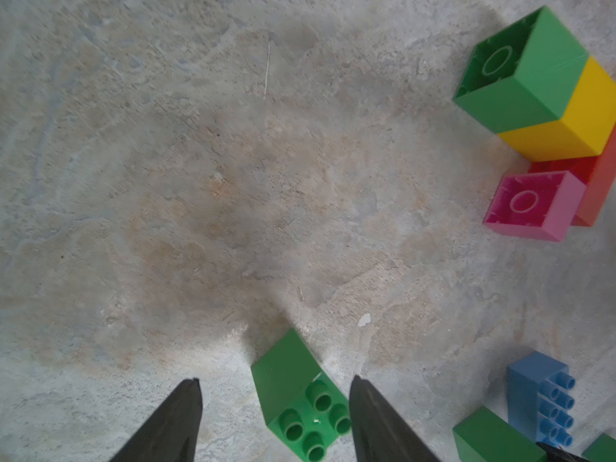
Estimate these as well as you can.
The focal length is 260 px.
<question>Were the photo printed and hung upside down on a wall, which of the pink brick at column 536, row 201 or the green end brick at column 303, row 401 would be seen nearer the ceiling? Answer in JSON.</question>
<answer>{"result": "the green end brick"}</answer>
<question>Suppose the gripper grabbed at its current spot and missed the yellow brick at column 572, row 137; from the camera's view, was the yellow brick at column 572, row 137 to the right or left of the miss? Answer in JSON.</question>
<answer>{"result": "right"}</answer>
<question>Which side of the pink brick at column 536, row 201 is the inner side, facing the green end brick at column 303, row 401, in the image, left or right? Answer in JSON.</question>
<answer>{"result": "left"}</answer>
<question>If the camera were pointing due south, would the green end brick at column 303, row 401 be west or east of the yellow brick at column 572, row 137? Answer in JSON.</question>
<answer>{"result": "east"}</answer>
